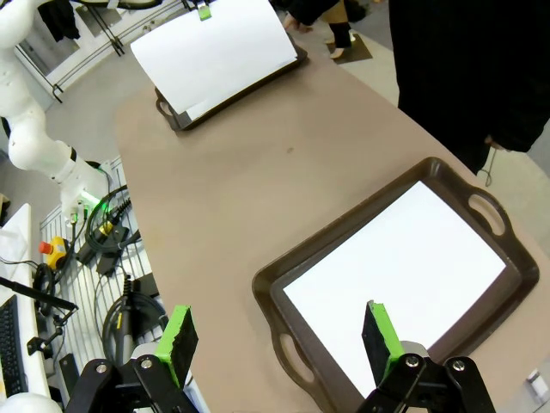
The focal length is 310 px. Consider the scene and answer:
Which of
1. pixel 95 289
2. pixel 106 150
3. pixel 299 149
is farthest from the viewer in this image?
pixel 106 150

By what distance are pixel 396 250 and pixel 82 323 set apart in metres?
0.834

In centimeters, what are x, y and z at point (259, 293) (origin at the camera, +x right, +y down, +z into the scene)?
(-2.6, 12.4, 46.6)

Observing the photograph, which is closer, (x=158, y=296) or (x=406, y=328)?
(x=406, y=328)

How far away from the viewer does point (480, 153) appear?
2.214 feet

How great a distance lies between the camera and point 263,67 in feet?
2.008

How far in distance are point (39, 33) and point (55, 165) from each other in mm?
3450

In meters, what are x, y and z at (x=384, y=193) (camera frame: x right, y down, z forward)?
(0.177, -0.032, 0.488)

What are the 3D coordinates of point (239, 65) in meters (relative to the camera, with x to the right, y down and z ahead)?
(-0.077, -0.307, 0.600)

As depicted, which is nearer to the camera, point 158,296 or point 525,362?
point 525,362

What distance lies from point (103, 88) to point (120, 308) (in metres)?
2.990

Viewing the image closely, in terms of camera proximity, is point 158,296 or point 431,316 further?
point 158,296

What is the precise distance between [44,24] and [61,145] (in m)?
3.384

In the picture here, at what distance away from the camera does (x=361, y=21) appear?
7.438ft

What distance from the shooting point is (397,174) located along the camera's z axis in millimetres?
522

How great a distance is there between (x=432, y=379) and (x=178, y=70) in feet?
2.162

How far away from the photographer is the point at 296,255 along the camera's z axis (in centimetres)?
48.3

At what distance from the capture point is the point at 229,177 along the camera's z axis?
2.035 ft

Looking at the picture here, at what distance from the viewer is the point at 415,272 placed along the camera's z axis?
43.3cm

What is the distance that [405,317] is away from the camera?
0.406 metres

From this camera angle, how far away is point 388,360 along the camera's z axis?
0.093m

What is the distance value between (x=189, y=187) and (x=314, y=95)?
0.344 m

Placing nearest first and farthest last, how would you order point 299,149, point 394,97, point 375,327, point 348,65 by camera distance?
1. point 375,327
2. point 299,149
3. point 394,97
4. point 348,65
